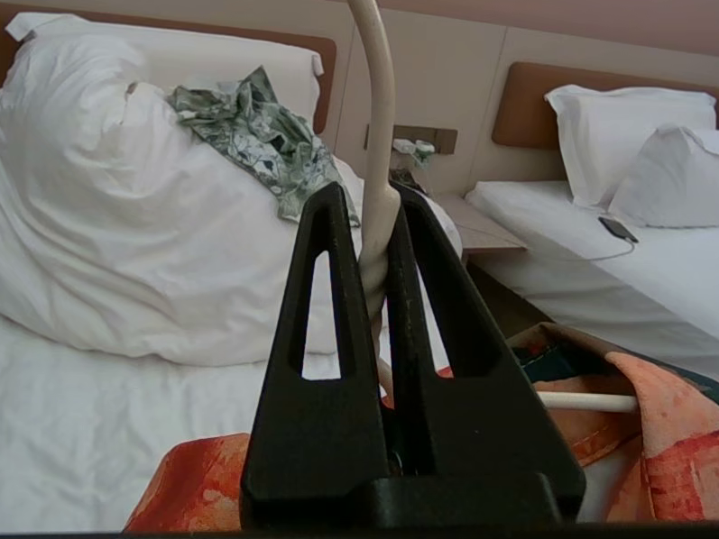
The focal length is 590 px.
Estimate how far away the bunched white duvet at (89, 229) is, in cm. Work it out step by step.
True size ≈ 45.0 cm
Endpoints: (43, 335), (153, 85)
Apparent size = sqrt((153 - 43)^2 + (335 - 85)^2) = 273 px
Distance from the camera = focal length * true size / apparent size = 590 * 45.0 / 273 = 97.3 cm
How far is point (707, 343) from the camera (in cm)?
131.2
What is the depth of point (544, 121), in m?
2.103
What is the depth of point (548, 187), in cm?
211.4
